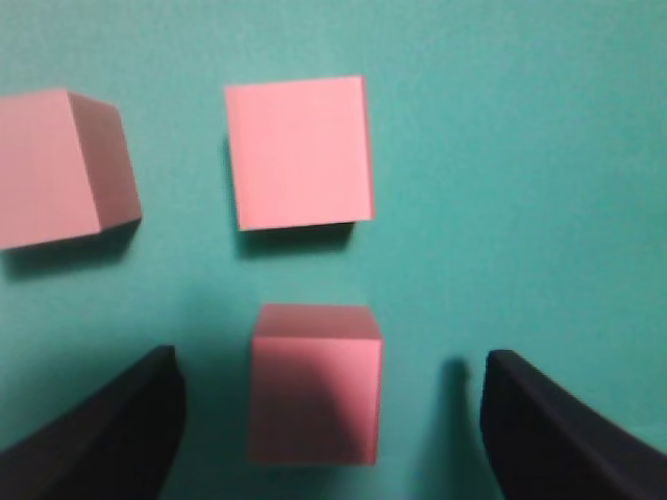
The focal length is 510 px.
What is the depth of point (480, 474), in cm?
15.6
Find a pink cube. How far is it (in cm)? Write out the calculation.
Position in the image: (316, 353)
Endpoints: (313, 464), (318, 305)
Size in pixels = √((318 - 313)² + (464 - 305)²) = 159 px
Real size ≈ 3.9 cm
Depth = focal length × real size / size in pixels = 510 × 3.9 / 159 = 12.5 cm
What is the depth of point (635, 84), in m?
0.14
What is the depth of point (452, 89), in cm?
13.9
